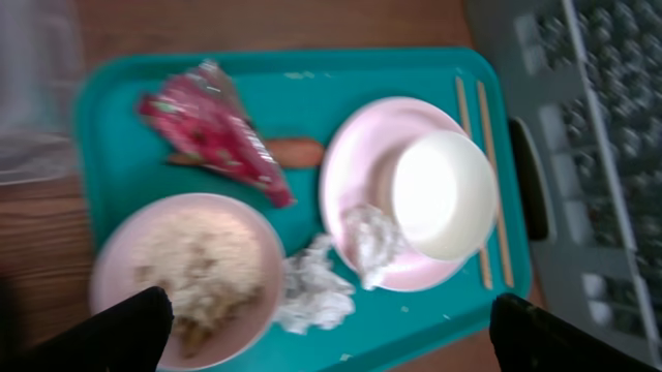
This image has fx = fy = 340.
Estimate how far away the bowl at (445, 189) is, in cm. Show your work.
True size ≈ 12.0 cm
Opposite edges: (412, 142), (477, 248)
Size in pixels = √((477 − 412)² + (248 − 142)²) = 124 px
Depth = focal length × true size ÷ size in pixels = 340 × 12.0 ÷ 124 = 32.9 cm
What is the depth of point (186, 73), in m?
0.242
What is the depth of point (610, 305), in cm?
35.3
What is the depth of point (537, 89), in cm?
35.2
